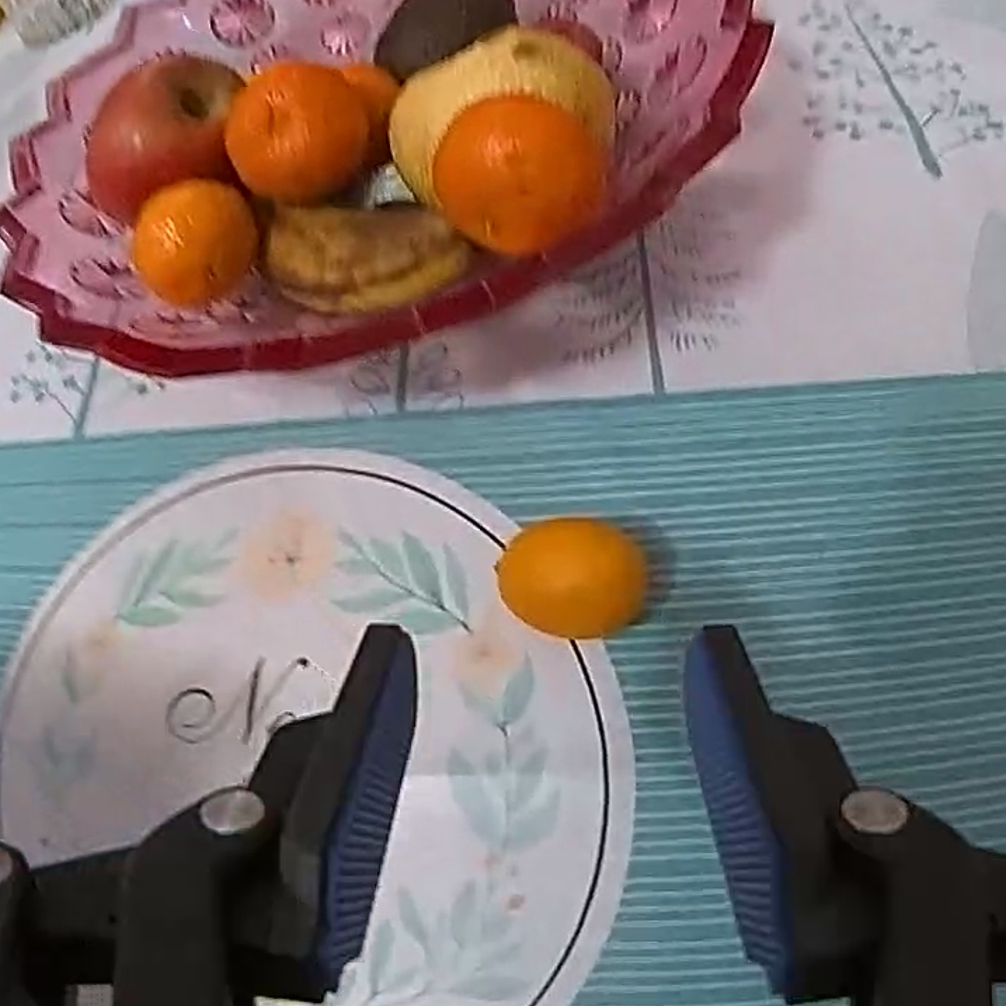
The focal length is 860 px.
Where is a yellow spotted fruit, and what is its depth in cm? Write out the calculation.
Location: (573, 575)
Edges: (497, 578), (647, 578)
Apparent span = 647 - 497 = 150 px
Physical span ≈ 3.7 cm
Distance from the camera = focal length × physical span / apparent span = 860 × 3.7 / 150 = 21.2 cm
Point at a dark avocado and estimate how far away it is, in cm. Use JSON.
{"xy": [456, 6], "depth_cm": 29.2}
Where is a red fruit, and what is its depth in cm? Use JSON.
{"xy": [160, 126], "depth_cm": 24.9}
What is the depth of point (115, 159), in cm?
25.1
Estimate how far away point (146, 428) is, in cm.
27.8
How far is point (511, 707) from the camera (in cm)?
21.4
